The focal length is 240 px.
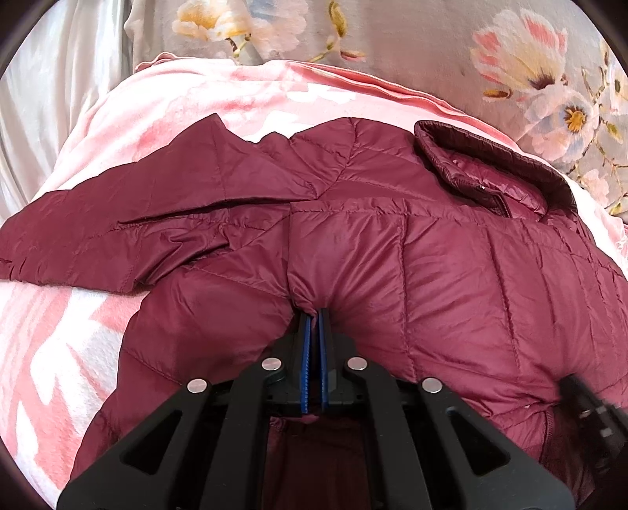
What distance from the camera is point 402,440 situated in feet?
0.140

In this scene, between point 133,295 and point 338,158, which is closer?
point 133,295

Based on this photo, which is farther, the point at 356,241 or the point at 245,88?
the point at 245,88

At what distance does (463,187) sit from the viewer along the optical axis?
17.5cm

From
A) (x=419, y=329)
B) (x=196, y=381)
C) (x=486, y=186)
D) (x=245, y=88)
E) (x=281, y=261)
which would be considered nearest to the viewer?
(x=196, y=381)

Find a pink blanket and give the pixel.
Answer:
(59, 333)

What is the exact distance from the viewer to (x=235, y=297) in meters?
0.110

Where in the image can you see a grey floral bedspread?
(431, 51)

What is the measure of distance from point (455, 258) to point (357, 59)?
15.15 inches

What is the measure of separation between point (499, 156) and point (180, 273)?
0.318 meters

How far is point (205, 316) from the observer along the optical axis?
10.2 cm

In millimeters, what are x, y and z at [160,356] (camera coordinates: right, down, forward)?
(-69, 47, 86)

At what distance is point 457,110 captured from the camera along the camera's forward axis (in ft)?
1.034

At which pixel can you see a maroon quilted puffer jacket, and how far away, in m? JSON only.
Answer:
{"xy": [451, 255], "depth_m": 0.124}

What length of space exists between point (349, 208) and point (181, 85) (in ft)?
1.067

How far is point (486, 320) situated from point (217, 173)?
0.628 feet

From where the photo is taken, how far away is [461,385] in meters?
0.082

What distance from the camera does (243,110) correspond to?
275 millimetres

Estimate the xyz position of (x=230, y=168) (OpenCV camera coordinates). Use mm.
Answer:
(-59, -61, 157)

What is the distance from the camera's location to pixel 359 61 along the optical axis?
0.312 meters
